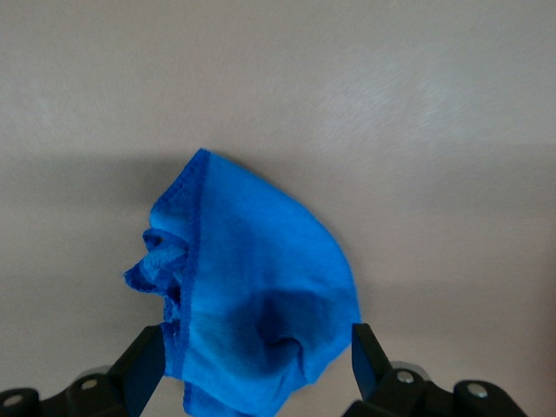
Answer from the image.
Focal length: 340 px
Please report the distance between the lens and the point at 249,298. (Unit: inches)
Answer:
7.3 inches
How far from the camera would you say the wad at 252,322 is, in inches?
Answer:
7.2 inches
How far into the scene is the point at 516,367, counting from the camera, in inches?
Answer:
8.8 inches
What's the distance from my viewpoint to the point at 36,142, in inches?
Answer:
7.8 inches
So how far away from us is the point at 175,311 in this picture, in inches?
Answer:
7.6 inches
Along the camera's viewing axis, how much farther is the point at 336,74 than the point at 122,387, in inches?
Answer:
3.0 inches
